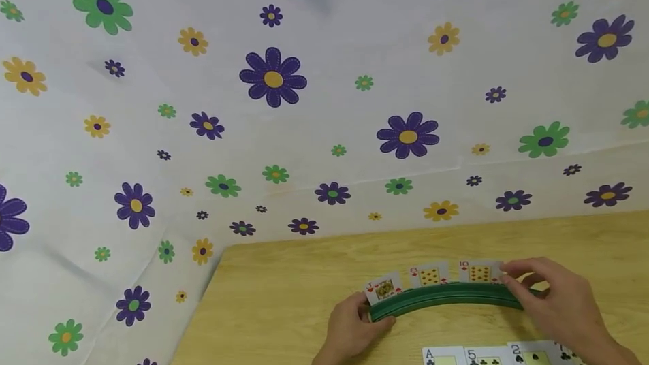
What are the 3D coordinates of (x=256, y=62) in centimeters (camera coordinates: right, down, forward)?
(-9.6, -19.0, 49.4)

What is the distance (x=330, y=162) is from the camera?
61.5 cm

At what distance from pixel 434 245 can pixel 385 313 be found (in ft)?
0.64

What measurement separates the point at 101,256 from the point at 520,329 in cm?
68.0

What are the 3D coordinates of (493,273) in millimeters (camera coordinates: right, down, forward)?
(260, 155, 502)

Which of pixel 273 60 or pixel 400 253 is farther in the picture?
pixel 400 253

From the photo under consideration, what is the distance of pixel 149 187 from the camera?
681 millimetres

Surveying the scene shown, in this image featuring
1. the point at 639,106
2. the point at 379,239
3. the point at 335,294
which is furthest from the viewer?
the point at 379,239

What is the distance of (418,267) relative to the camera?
0.53 meters

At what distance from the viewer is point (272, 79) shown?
0.51 meters

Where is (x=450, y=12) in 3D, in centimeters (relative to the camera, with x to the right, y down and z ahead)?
(15.8, -23.5, 43.1)

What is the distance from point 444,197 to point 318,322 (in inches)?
13.95

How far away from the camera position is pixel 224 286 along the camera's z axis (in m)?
0.75

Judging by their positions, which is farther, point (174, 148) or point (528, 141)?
point (174, 148)

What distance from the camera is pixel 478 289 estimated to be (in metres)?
0.56

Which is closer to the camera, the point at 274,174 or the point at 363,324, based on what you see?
the point at 363,324

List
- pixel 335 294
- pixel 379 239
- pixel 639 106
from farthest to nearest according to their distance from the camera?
pixel 379 239, pixel 335 294, pixel 639 106

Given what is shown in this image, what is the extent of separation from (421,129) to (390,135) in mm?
49

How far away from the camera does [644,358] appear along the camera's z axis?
40.1 cm

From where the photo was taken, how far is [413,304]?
56.5cm

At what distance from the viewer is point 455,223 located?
69.1cm

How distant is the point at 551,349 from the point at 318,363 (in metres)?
0.34

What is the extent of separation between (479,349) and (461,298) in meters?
0.09
